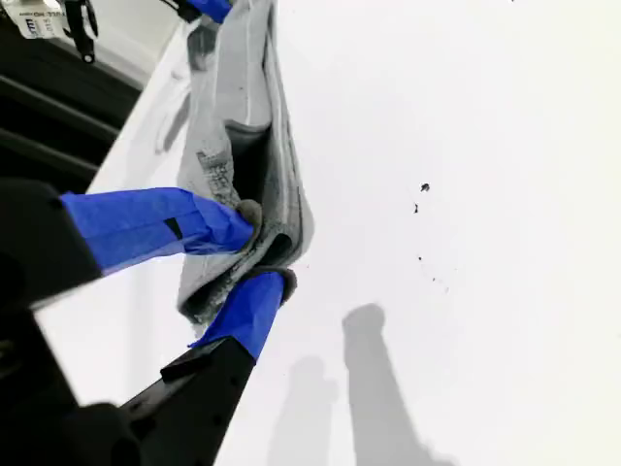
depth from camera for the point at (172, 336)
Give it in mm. 279 millimetres.
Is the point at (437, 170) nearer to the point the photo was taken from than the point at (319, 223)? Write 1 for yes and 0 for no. 1
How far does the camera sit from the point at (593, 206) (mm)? 115 millimetres.
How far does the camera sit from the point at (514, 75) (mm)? 146 millimetres.
